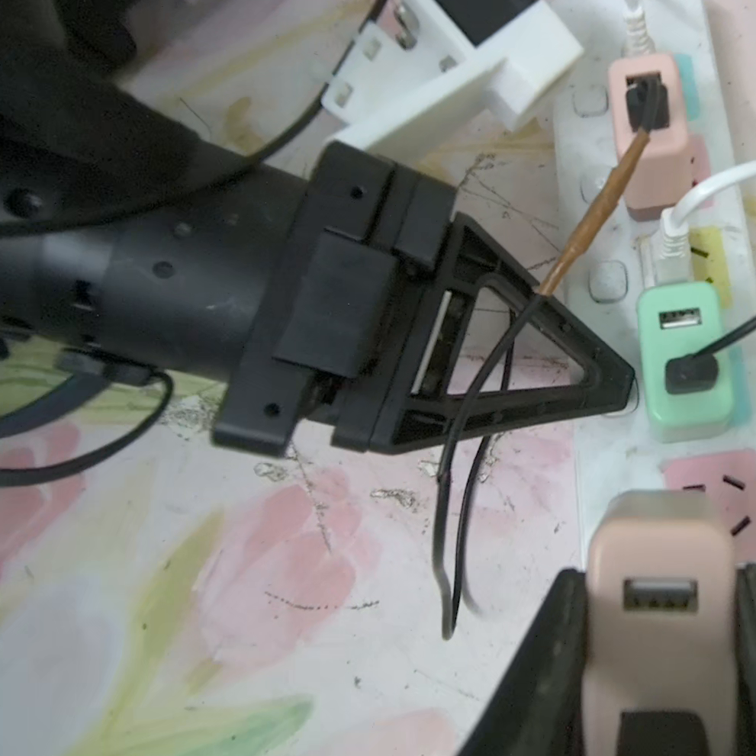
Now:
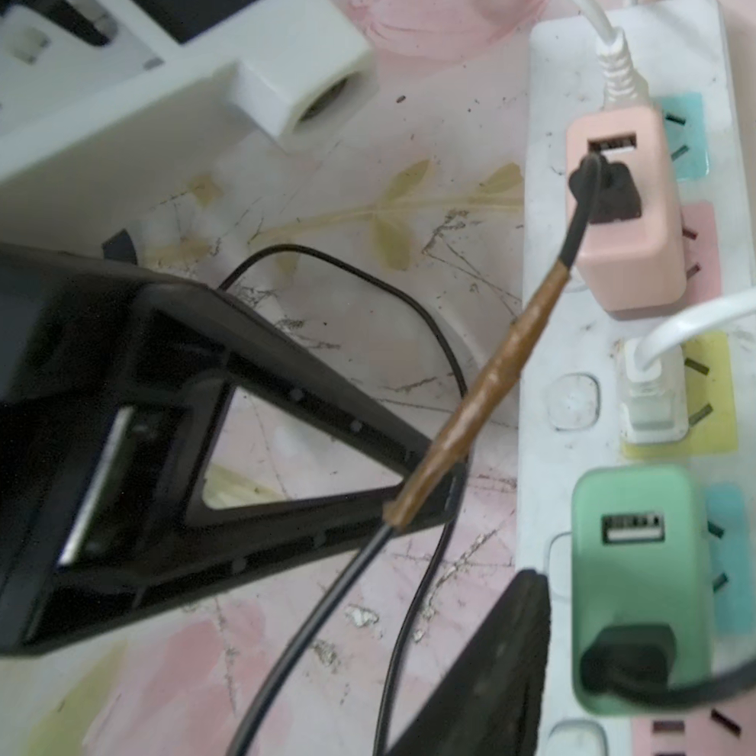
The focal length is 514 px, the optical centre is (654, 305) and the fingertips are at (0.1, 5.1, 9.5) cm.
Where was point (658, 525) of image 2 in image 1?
[696, 316]
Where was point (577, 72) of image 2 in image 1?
[588, 39]
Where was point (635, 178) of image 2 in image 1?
[668, 97]
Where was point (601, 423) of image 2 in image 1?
[630, 294]
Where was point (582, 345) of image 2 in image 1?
[613, 240]
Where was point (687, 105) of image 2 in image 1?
[678, 66]
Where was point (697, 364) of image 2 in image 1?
[699, 250]
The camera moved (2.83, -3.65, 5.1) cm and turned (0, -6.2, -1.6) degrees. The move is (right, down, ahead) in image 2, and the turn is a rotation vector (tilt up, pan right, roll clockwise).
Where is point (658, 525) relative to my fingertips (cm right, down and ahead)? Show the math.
In image 1: (696, 316)
Lens distortion: small
Corrected for the turn = (696, 316) rotated by (0, 6.2, 1.6) degrees = (752, 318)
Shift in y = 318 - 525 = -207 px
Pixels from centre = 318 - 305 = 13 px
Depth = (focal length * move down - pixels from centre * move ahead) / shift = (514 * (-3.65) - 13 * 5.1) / (-207) = (-1876.1 - 66.3) / (-207) = -1942.4 / (-207) = 9.4 cm
Right of the camera: about 0.1 cm
Down from the camera: about 3.8 cm
Offset = (right, down, depth) - fingertips = (0.1, 3.8, 9.4) - (0.1, 5.1, 9.5) = (0.0, -1.3, -0.1) cm
Between the fingers? maybe
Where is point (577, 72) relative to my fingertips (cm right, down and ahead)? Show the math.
In image 1: (588, 39)
Lens distortion: small
Corrected for the turn = (588, 39) rotated by (0, 6.2, 1.6) degrees = (651, 40)
Shift in x = 651 - 577 = 74 px
Pixels from centre = 651 - 654 = -3 px
Depth = (focal length * move right - pixels from centre * move ahead) / shift = (514 * 2.83 - (-3) * 5.1) / 74 = (1454.62 - (-15.3)) / 74 = 1469.92 / 74 = 19.9 cm
Right of the camera: about -3.0 cm
Down from the camera: about -8.4 cm
Offset = (right, down, depth) - fingertips = (-3.0, -8.4, 19.9) - (0.1, 5.1, 9.5) = (-3.1, -13.5, 10.4) cm
Between the fingers? no
